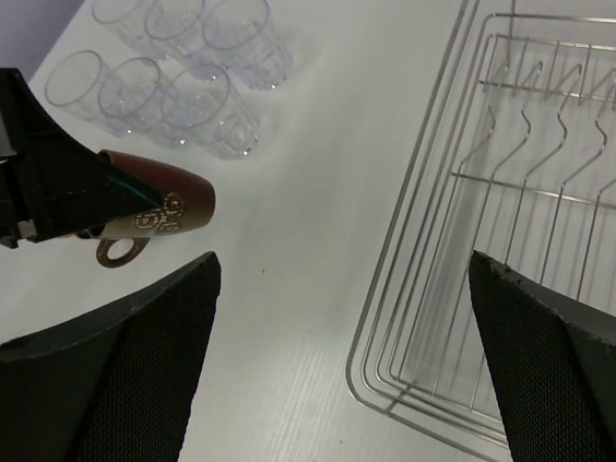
Find the left/right offset of the brown mug relative to the tips of the gripper.
12.9 centimeters to the left
How much further along its pointing direction must the tool tip go to reach the level of the brown mug?
about 13.9 centimeters
how much further forward from the fingertips to the dish rack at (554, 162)
about 21.4 centimeters
Test item: indicate whether the dish rack is located left or right of the gripper.
right
